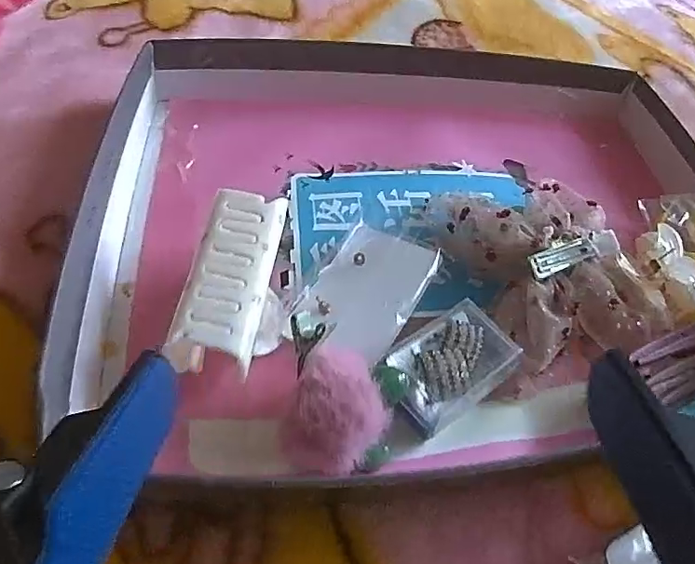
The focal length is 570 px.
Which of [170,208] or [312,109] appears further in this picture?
[312,109]

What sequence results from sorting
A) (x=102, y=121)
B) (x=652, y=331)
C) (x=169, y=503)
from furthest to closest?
1. (x=102, y=121)
2. (x=652, y=331)
3. (x=169, y=503)

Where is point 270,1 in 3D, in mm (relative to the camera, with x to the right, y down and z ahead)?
(-58, -203, 381)

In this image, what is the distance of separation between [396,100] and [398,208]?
0.281 ft

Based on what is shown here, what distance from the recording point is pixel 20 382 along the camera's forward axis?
0.624 ft

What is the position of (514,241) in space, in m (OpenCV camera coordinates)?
(0.068, -0.016, 0.227)

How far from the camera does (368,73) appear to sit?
0.998 feet

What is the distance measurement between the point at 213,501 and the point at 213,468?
17 mm

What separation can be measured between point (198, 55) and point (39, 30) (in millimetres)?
159

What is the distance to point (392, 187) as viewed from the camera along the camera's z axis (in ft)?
0.893

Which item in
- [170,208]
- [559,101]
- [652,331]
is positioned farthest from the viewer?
[559,101]

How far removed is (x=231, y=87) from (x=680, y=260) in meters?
0.245

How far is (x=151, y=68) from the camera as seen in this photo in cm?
27.9

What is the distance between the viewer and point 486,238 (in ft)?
0.761

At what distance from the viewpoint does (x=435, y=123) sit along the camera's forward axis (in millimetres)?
312

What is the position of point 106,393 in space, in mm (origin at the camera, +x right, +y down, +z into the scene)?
(-88, 42, 195)

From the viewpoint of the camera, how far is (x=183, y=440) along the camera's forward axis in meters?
0.188

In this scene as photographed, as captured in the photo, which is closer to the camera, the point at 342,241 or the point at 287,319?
the point at 287,319

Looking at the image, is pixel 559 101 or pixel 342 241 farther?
pixel 559 101

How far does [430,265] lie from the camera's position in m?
0.227

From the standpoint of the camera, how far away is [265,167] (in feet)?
0.903

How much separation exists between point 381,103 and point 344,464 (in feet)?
0.699

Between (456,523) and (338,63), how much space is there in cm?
23.8
